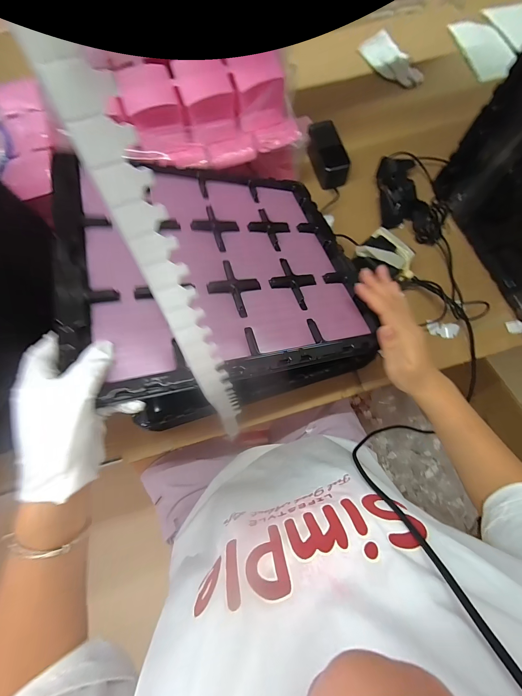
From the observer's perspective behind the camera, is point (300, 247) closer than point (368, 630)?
No

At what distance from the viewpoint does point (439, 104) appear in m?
0.550

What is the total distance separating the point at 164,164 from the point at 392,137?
48.5 cm

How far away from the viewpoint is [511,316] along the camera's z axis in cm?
49.0

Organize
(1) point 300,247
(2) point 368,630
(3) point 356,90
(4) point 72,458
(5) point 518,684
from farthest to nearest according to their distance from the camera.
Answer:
(3) point 356,90
(1) point 300,247
(4) point 72,458
(2) point 368,630
(5) point 518,684

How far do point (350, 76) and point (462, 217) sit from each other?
45.1cm

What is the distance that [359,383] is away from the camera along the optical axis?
0.472 meters

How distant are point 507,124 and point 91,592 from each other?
1013 mm

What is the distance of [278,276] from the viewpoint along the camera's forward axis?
1.262 ft

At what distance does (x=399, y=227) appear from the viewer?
557mm

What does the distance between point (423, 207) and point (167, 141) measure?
0.462 m

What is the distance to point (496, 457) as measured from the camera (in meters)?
0.338

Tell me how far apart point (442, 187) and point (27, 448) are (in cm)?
73.8

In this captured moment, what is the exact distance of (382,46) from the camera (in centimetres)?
67.4

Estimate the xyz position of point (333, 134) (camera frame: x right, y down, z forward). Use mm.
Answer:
(145, -428, 577)

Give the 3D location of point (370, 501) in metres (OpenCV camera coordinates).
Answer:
(0.105, 0.147, 0.276)

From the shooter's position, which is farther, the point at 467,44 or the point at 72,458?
the point at 467,44

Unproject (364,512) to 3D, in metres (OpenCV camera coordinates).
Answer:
(0.095, 0.150, 0.263)

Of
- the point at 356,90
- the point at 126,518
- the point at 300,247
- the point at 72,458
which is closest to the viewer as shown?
the point at 72,458

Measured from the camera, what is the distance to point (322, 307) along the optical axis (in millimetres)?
376

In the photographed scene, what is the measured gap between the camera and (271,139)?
47.9 centimetres

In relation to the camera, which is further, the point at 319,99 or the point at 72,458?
the point at 319,99

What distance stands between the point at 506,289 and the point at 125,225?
0.593 metres
